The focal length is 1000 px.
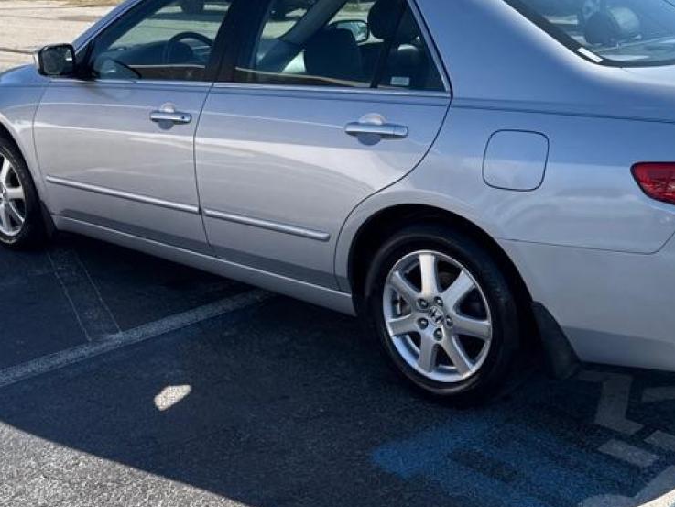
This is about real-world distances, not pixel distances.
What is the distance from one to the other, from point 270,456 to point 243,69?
1.64 m

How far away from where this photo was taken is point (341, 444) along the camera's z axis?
351cm

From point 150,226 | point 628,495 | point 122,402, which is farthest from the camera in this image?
point 150,226

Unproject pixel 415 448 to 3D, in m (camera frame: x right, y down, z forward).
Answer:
(0.27, 0.67, 3.45)

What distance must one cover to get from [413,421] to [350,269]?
0.63 meters

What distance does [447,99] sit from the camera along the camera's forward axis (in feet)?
11.3

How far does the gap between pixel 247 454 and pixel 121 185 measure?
69.6 inches

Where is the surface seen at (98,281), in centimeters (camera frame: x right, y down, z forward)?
(-125, 14, 530)

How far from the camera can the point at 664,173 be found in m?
2.90

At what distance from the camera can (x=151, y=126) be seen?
448 cm

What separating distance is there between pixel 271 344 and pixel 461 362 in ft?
3.59

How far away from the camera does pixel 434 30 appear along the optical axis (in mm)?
3559

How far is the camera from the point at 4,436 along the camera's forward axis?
12.1ft

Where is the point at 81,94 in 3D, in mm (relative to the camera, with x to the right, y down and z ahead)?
(-1241, -768, 4917)

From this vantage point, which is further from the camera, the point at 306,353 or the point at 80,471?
the point at 306,353

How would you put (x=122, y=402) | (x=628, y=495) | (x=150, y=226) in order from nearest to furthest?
(x=628, y=495) < (x=122, y=402) < (x=150, y=226)

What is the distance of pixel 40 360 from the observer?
171 inches

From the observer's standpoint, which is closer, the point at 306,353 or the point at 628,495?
the point at 628,495

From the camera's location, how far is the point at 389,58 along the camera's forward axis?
369 cm

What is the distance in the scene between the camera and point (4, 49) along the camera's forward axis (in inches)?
691

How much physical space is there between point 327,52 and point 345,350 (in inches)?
49.6

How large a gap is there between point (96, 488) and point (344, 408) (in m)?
0.95

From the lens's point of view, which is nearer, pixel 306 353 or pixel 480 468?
pixel 480 468
